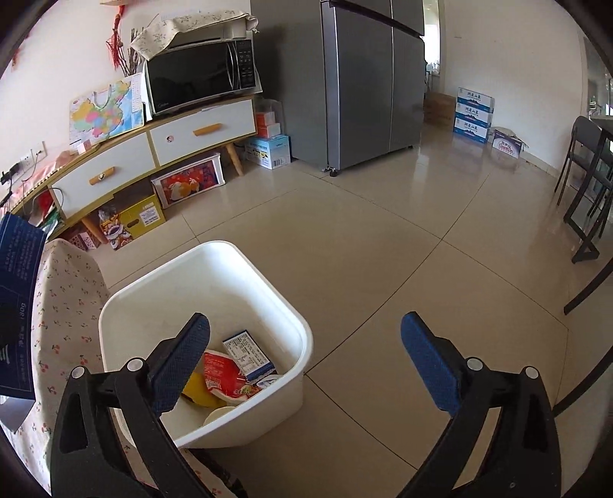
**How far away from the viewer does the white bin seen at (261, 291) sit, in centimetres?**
25.8

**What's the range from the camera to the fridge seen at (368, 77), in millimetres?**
800

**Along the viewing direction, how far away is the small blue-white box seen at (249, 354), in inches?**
15.0

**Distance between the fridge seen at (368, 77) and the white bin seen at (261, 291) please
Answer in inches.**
40.0

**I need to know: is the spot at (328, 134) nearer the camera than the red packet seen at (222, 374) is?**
Nope.

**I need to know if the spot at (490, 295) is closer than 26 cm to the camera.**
Nope.

